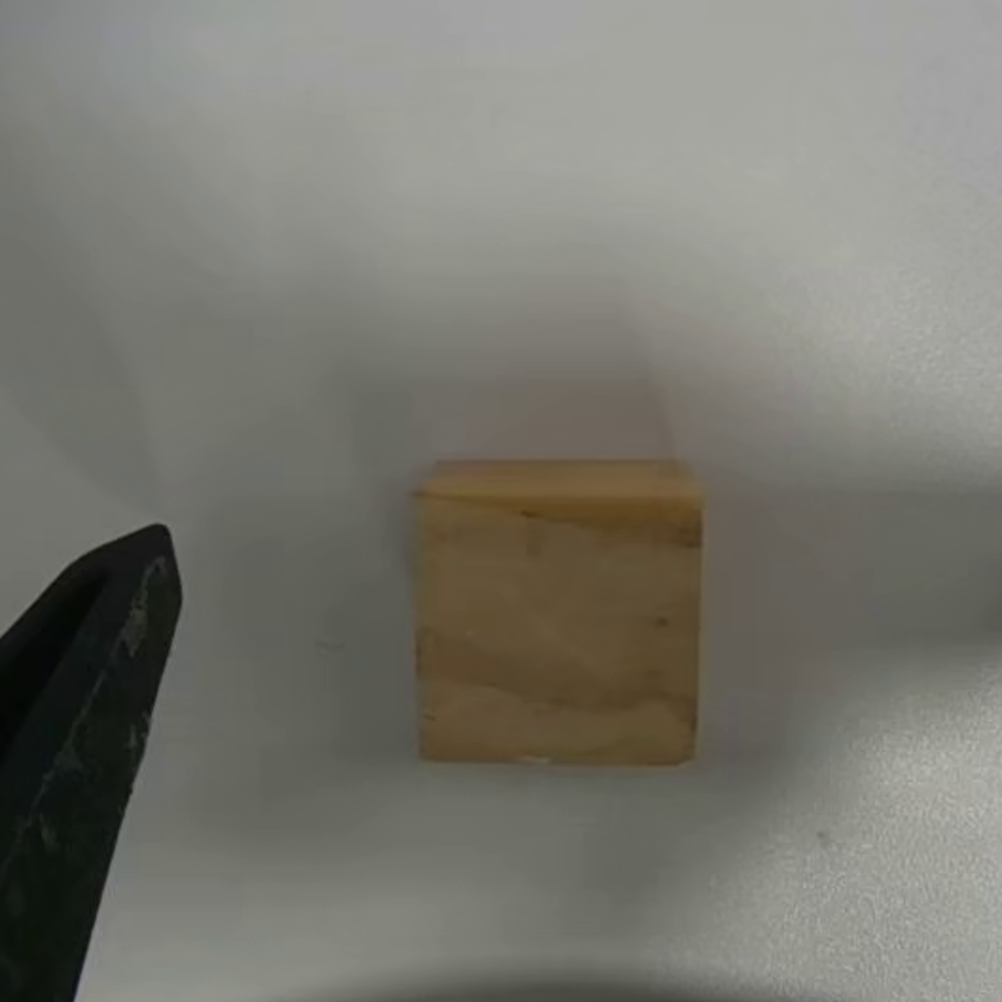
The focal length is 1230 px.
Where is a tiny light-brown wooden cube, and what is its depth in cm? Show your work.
Position in the image: (557, 614)
Edges: (413, 612), (701, 612)
Span in pixels = 701 - 413 = 288 px
Physical span ~ 2.5 cm
Depth = focal length * physical span / span in pixels = 1230 * 2.5 / 288 = 10.7 cm
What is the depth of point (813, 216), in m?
0.12
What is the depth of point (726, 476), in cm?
13.1
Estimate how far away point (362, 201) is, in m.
0.13
